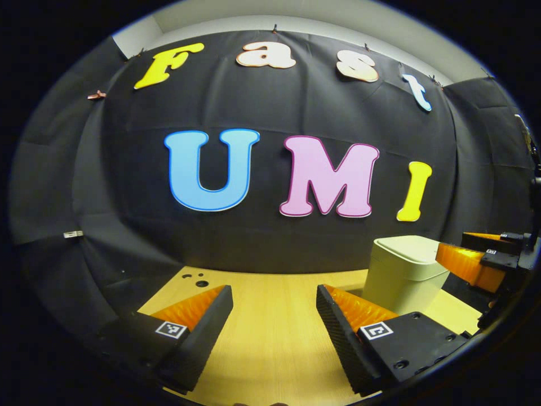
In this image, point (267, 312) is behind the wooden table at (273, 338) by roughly 117 mm.
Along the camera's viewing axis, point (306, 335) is 352 mm out.
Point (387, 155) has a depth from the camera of 563 mm.
